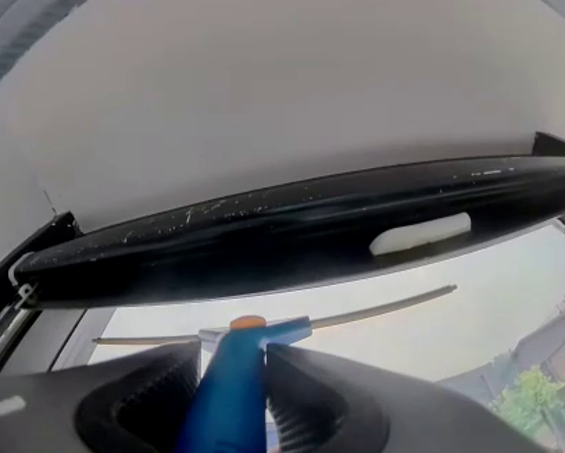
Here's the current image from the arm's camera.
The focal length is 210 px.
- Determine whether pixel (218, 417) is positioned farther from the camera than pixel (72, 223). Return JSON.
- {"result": false}
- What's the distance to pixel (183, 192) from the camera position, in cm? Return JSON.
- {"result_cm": 25.2}
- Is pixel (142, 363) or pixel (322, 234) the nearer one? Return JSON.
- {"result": "pixel (142, 363)"}
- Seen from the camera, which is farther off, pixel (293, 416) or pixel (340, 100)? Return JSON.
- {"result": "pixel (340, 100)"}
